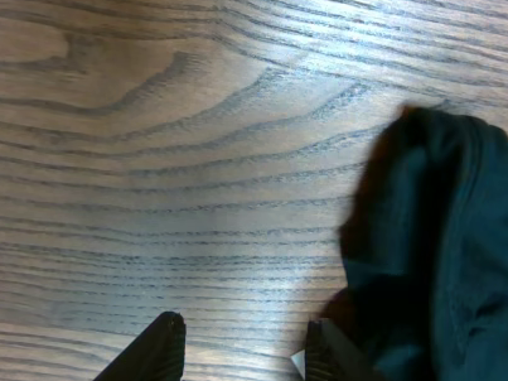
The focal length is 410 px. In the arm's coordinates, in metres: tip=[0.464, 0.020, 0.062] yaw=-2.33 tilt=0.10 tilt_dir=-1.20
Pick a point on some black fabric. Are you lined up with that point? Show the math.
Black fabric: at (497, 232)
Going straight down, the gripper lands at: (238, 213)
Gap right in the picture ≈ 0.099 m
Gap up in the picture ≈ -0.004 m
Picture right, in the arm's axes = (cos(yaw), sin(yaw)) = (cos(-2.33), sin(-2.33)) = (-0.688, -0.725)
Picture up, in the arm's axes = (-sin(yaw), cos(yaw)) = (0.725, -0.688)
Move = gap right * picture right + gap up * picture up = 0.099 * (-0.688, -0.725) + (-0.004) * (0.725, -0.688) = (-0.071, -0.069) m
Goal = tip + move = (0.464, 0.020) + (-0.071, -0.069) = (0.393, -0.049) m
Length of the move = sqrt((-0.071)^2 + (-0.069)^2) = 0.099 m
Lined up (within 0.02 m)? 0.099 >= 0.02, so no
